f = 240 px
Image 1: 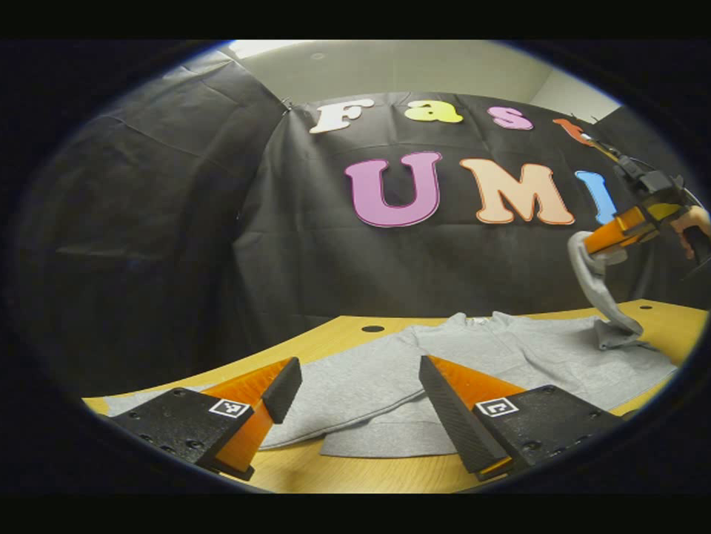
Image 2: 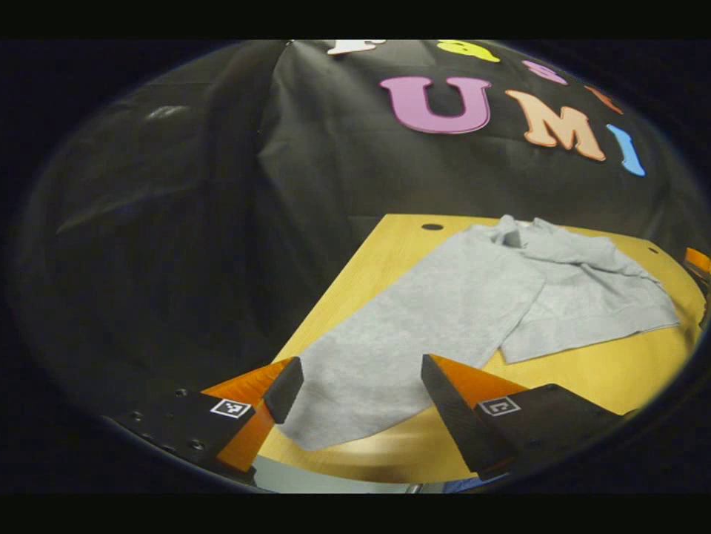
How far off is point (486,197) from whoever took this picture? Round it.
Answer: 61cm.
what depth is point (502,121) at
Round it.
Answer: 45cm.
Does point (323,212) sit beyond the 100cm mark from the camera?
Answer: No.
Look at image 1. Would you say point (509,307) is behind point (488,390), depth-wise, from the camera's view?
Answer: Yes.
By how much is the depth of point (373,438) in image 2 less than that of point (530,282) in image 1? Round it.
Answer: 42cm.
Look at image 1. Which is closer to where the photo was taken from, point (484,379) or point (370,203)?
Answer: Point (484,379).
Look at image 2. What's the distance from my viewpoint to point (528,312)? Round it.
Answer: 23cm.
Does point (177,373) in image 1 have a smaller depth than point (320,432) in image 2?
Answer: No.
